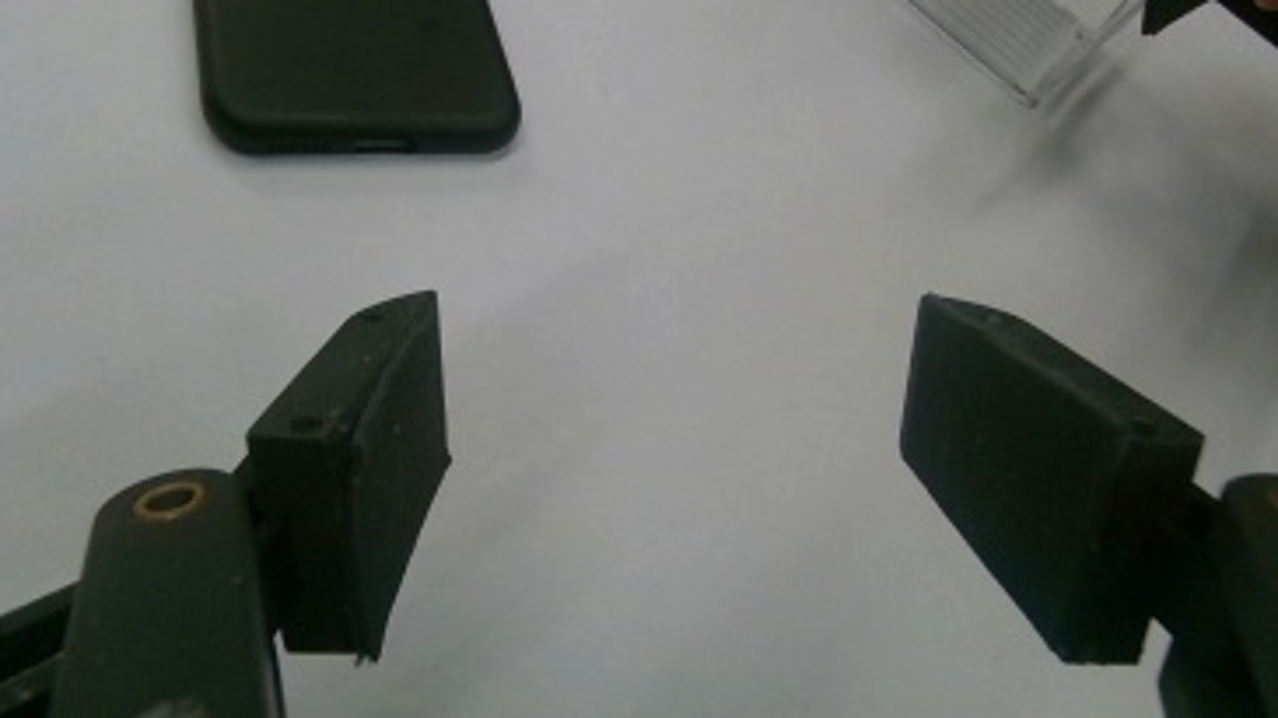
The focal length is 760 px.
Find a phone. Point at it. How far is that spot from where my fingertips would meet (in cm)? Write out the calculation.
Where the fingertips would meet: at (666, 350), depth ≈ 11.2 cm
Phone: at (348, 40), depth ≈ 19.5 cm
Forward = object depth − fingertip depth = 19.5 − 11.2 = 8.3 cm
Right of the fingertips ≈ -7.4 cm
Down from the fingertips ≈ -7.8 cm
Total distance = √(forward² + right² + down²) = √(8.3² + (-7.4)² + (-7.8)²) = 13.6 cm
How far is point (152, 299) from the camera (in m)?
0.157
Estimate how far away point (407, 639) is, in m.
0.142
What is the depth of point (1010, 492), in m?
0.084
